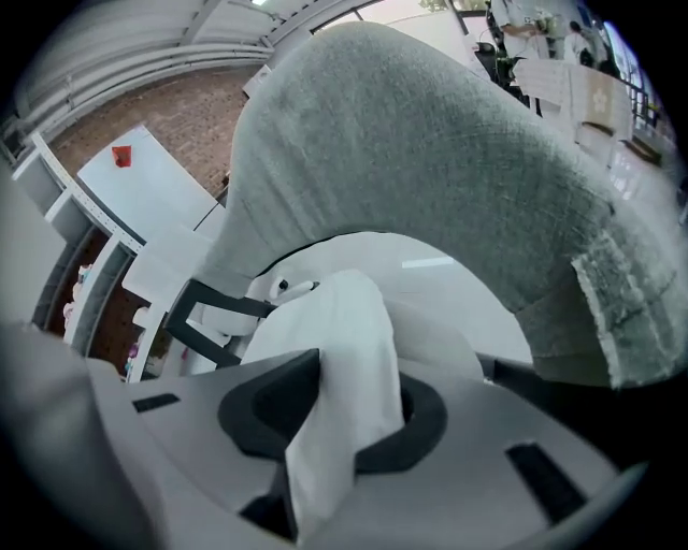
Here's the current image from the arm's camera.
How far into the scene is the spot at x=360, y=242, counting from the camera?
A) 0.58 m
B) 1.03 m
B) 1.03 m
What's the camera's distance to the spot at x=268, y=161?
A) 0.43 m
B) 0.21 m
B) 0.21 m
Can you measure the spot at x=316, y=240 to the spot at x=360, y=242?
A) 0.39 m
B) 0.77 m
B) 0.77 m
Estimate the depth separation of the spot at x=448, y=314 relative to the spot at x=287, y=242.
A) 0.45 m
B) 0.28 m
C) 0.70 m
B) 0.28 m
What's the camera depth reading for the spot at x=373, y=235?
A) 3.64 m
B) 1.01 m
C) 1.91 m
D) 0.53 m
B) 1.01 m
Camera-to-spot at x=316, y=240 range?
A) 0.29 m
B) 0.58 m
A) 0.29 m
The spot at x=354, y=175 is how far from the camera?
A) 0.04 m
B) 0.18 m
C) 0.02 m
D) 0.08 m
B) 0.18 m
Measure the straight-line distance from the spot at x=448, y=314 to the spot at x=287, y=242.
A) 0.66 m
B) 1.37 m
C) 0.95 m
A) 0.66 m
